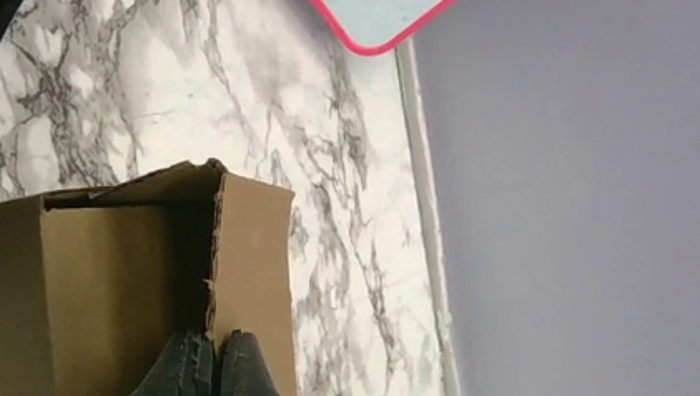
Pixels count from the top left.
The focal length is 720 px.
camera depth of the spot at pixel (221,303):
14.2 centimetres
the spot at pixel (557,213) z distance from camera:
58.8 centimetres
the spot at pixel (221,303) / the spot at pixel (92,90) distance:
25.4 centimetres
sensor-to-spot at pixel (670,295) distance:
55.0 centimetres
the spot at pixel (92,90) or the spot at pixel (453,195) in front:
the spot at pixel (92,90)
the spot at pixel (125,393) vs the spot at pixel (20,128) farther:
the spot at pixel (20,128)
